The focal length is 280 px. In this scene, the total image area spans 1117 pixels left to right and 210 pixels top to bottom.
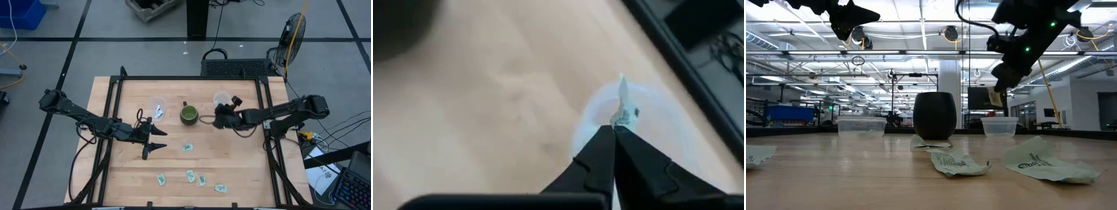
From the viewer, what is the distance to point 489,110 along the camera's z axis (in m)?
0.218

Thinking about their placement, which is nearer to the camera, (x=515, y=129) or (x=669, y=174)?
(x=669, y=174)

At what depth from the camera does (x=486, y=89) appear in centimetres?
22.3

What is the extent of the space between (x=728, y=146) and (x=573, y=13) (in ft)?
0.805

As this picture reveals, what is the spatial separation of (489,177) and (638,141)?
0.140 meters

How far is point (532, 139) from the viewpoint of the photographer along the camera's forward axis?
0.739 ft

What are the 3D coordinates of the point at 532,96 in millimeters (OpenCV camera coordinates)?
(-22, -7, 238)

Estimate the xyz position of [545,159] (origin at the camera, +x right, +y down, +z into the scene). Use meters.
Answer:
(-0.010, 0.042, 0.224)

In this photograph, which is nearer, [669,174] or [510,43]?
[669,174]

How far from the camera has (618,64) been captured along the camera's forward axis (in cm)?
29.8

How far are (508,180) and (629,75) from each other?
6.62 inches

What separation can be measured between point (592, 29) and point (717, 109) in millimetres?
183

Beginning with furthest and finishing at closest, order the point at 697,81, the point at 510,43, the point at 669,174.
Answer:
the point at 697,81
the point at 510,43
the point at 669,174

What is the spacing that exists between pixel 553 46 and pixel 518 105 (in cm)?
7.3

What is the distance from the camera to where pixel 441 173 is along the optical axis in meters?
0.190

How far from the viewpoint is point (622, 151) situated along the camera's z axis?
84 millimetres

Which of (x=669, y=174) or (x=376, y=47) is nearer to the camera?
(x=669, y=174)

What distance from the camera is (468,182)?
0.195 meters

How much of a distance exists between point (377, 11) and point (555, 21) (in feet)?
0.557

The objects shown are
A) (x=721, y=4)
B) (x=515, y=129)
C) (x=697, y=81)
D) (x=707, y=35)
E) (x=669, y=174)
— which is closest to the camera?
(x=669, y=174)

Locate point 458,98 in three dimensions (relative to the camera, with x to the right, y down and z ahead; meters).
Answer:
(-0.072, -0.005, 0.211)

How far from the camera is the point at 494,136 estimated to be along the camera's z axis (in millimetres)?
213

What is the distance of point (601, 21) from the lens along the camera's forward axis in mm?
311
